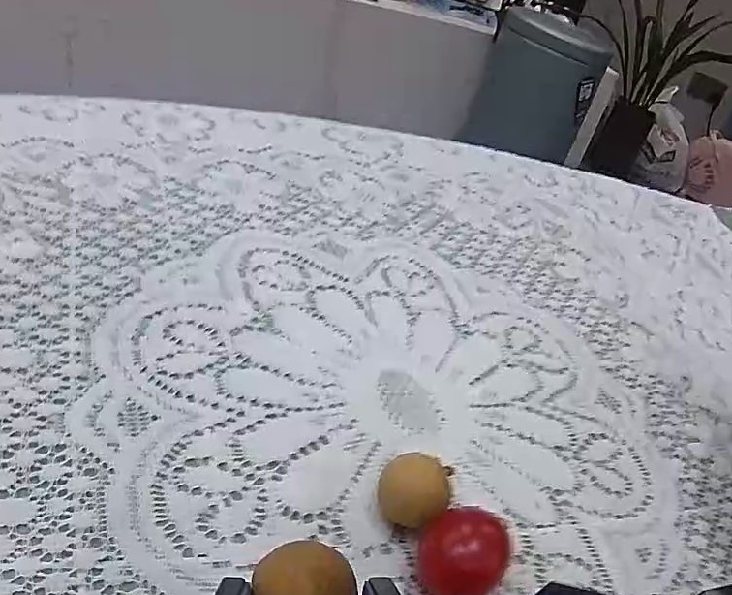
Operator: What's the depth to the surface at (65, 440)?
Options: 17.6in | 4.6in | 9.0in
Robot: 9.0in
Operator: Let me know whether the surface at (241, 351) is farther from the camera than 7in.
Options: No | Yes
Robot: Yes
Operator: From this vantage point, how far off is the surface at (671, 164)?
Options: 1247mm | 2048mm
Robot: 2048mm
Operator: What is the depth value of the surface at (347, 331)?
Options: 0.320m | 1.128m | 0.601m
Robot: 0.320m
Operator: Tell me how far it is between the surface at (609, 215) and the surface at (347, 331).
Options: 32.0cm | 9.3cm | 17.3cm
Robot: 32.0cm
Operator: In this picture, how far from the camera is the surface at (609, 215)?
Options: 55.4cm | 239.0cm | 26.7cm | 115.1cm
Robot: 55.4cm
